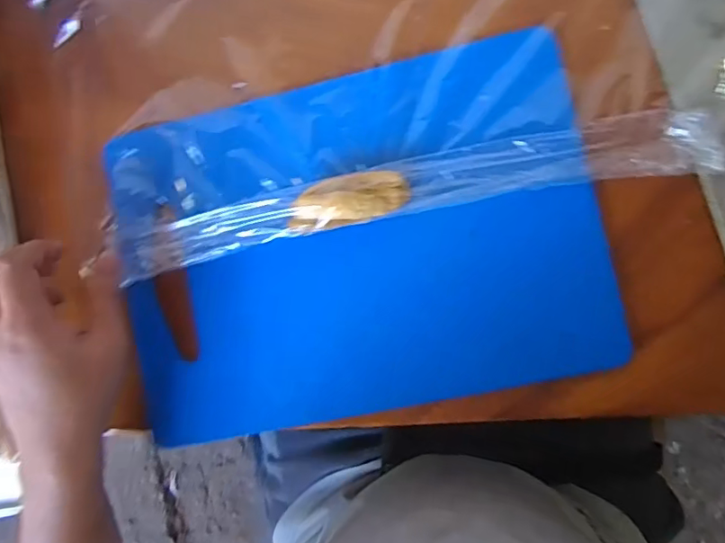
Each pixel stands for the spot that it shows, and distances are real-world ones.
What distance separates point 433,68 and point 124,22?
245 mm

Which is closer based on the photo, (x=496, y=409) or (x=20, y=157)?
(x=496, y=409)

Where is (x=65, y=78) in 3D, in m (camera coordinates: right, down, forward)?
(-0.231, -0.150, 0.413)

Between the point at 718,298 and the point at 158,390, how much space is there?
38.9cm

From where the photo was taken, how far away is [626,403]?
0.348 m

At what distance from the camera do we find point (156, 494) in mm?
1162

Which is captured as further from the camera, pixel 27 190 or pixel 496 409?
pixel 27 190

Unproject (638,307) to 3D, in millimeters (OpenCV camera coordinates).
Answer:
(182, 23, 351)

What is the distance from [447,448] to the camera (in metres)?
0.576

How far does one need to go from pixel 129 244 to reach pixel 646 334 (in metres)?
0.370

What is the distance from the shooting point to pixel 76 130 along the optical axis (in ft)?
1.353

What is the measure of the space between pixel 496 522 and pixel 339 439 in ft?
0.702

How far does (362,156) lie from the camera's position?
37.7 cm

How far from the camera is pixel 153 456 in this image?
116.7 cm

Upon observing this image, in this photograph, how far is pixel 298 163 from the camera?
38.5cm

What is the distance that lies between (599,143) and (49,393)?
383 mm

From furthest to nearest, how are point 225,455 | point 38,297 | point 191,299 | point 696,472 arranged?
point 225,455
point 696,472
point 191,299
point 38,297

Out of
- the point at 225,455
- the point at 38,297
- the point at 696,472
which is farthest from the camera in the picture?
the point at 225,455

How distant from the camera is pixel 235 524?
3.808 ft

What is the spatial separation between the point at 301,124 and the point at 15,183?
22.9cm

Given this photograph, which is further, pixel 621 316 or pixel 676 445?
pixel 676 445

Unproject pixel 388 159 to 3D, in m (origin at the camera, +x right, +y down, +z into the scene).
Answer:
(0.018, -0.079, 0.375)

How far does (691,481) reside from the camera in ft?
3.375
